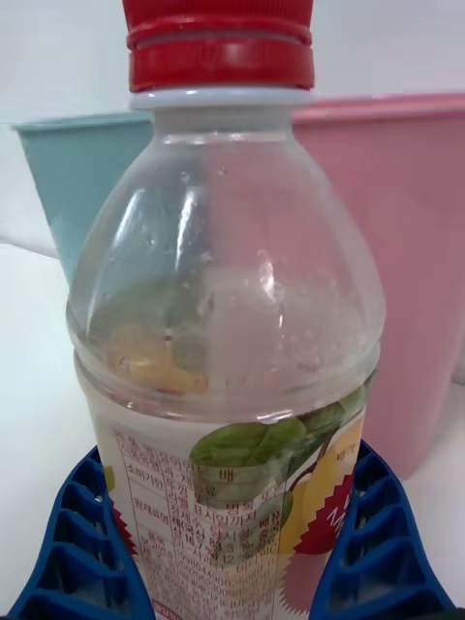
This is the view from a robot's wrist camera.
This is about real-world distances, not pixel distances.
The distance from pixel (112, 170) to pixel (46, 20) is 340 mm.
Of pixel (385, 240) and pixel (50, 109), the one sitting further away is pixel (50, 109).
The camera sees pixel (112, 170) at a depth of 229 mm.
